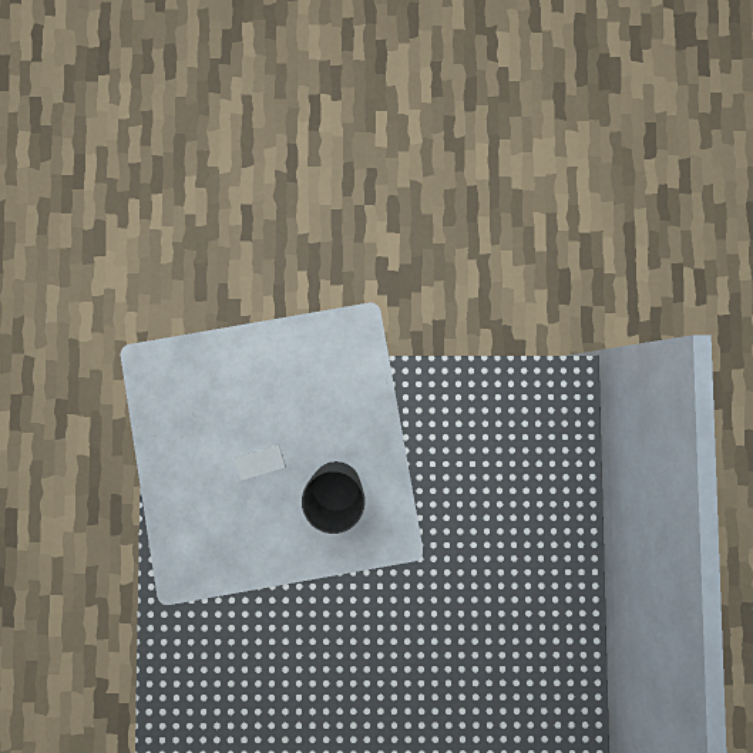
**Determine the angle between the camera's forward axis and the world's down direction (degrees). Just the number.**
2

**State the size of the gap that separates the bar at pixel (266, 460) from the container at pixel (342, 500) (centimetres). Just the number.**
4.2

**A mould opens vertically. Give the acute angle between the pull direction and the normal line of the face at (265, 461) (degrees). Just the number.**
0

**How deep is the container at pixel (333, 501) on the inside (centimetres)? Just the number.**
11.3

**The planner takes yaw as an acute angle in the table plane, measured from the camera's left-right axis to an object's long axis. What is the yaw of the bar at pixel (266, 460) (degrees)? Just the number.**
16

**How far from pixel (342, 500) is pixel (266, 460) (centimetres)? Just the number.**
12.3

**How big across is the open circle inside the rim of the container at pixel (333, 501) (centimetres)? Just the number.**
7.5

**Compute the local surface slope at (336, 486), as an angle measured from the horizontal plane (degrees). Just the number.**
0

